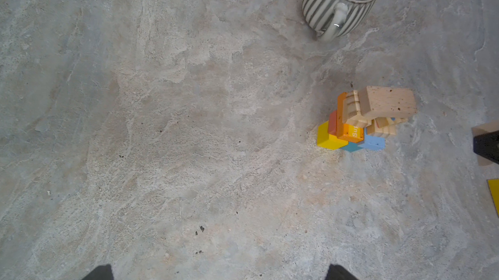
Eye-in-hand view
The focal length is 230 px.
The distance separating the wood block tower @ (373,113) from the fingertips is 25 centimeters.
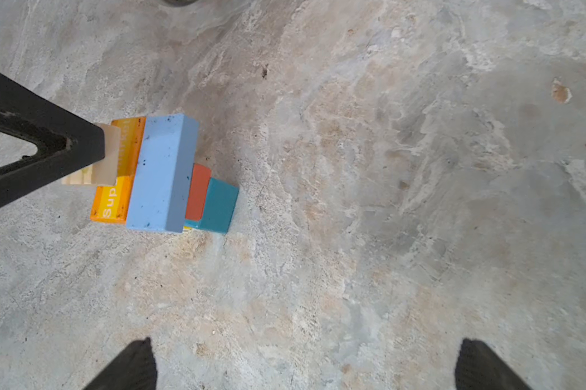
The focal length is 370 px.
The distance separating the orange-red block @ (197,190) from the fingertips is 14 centimeters.
